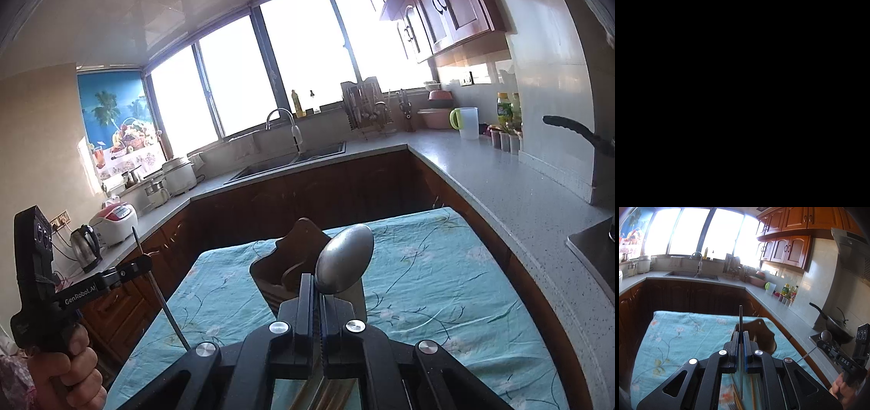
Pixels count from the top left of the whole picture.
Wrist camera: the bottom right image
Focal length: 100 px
the brown wooden utensil holder at (760, 332) depth estimate (centimeters) = 32
closer: the surface at (682, 265) or the turquoise floral cloth at (681, 339) = turquoise floral cloth at (681, 339)
the surface at (790, 247) depth estimate (centimeters) = 85
farthest of the surface at (768, 362) and the surface at (714, 246) = surface at (714, 246)
the surface at (724, 375) depth (centimeters) = 27
the surface at (692, 330) camera range (centimeters) = 42
depth to the surface at (672, 260) (centimeters) = 122
